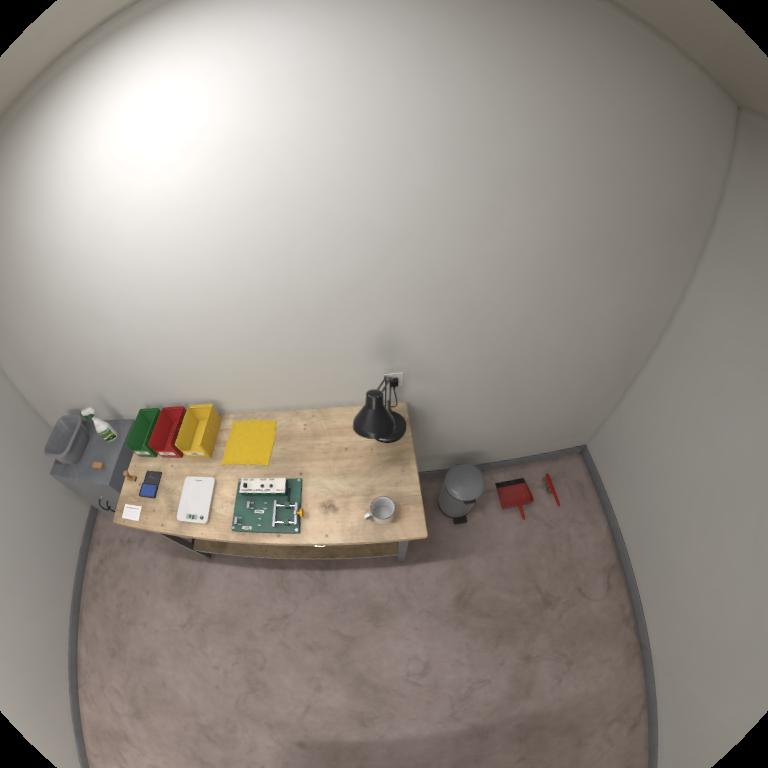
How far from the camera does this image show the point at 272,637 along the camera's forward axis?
4.377 ft

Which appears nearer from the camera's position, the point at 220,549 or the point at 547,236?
the point at 547,236

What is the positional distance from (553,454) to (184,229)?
103.30 inches

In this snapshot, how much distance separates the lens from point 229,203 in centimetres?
71.4

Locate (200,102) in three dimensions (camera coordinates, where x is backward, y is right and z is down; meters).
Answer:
(-0.461, -0.500, -0.768)

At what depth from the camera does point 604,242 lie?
0.868 m

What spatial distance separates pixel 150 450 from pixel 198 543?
77.5cm

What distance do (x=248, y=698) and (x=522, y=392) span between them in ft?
8.217

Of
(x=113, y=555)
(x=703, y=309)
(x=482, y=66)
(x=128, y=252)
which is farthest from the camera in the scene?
(x=113, y=555)

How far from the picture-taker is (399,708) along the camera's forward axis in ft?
3.382

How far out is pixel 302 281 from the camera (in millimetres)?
951

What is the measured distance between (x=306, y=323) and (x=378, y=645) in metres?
1.807

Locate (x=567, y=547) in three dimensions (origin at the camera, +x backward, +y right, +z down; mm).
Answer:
(-1653, 1292, 1151)

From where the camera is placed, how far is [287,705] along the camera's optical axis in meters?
1.011

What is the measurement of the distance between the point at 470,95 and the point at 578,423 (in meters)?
2.018

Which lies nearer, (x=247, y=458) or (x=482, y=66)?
(x=482, y=66)

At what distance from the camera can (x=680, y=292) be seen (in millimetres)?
1021

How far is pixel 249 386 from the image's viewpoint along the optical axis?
129.1 cm

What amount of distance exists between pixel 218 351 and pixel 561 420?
1.995 metres

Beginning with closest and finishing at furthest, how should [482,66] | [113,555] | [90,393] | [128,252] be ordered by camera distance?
[482,66] < [128,252] < [90,393] < [113,555]

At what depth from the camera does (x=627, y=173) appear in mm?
647

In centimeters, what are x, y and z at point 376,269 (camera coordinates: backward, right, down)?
(-94.6, -2.5, -37.4)
